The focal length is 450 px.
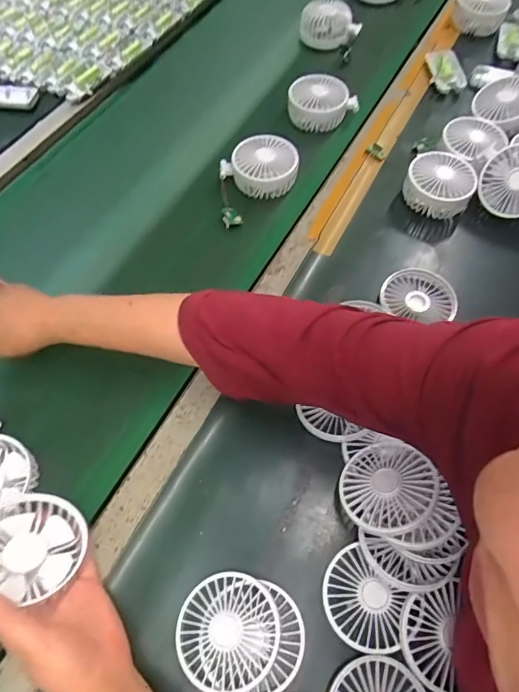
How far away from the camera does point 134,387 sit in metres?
0.56

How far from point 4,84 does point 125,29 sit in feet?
0.75

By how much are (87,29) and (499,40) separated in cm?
70.4

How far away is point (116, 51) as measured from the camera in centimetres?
76.8

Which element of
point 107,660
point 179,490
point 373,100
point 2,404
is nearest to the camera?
point 107,660

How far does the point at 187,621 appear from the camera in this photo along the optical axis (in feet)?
1.22

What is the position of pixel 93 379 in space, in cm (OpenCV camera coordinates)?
(-19.8, 4.0, 54.2)

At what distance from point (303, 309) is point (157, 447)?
0.21 meters

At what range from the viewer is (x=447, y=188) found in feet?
1.84

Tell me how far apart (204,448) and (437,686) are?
28.2cm

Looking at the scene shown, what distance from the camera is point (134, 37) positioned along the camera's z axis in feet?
2.58

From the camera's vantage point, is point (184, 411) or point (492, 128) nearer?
point (184, 411)

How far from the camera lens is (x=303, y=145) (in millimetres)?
698

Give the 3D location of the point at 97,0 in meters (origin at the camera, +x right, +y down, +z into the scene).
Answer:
(-0.293, -0.626, 0.854)

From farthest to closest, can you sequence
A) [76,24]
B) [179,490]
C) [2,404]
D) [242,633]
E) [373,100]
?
[373,100] > [76,24] > [2,404] > [179,490] > [242,633]

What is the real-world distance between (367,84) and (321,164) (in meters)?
0.48

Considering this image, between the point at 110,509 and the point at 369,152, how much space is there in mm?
560

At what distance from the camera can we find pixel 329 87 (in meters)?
0.66

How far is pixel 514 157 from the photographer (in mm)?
570

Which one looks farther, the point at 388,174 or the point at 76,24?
the point at 76,24

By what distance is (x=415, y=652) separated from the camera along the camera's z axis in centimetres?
35.2

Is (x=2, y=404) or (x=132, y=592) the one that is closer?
(x=132, y=592)

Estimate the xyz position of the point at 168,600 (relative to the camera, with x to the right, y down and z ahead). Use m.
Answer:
(-0.080, 0.227, 0.391)
